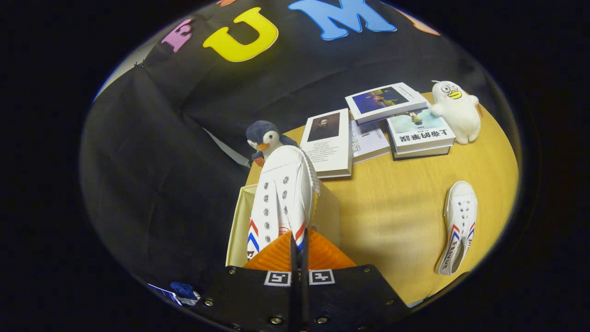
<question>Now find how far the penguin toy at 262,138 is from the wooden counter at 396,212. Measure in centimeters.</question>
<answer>Close to 41.9 centimeters.</answer>
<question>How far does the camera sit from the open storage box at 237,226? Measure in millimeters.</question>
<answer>The depth is 315 millimeters.</answer>
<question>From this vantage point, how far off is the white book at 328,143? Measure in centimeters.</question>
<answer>That's 43.3 centimeters.</answer>
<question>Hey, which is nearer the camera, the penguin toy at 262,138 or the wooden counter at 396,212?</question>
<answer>The wooden counter is the nearer one.</answer>
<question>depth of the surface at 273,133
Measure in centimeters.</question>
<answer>The camera is 42.9 centimeters from the surface at 273,133.</answer>
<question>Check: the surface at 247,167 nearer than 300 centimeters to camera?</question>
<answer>yes</answer>
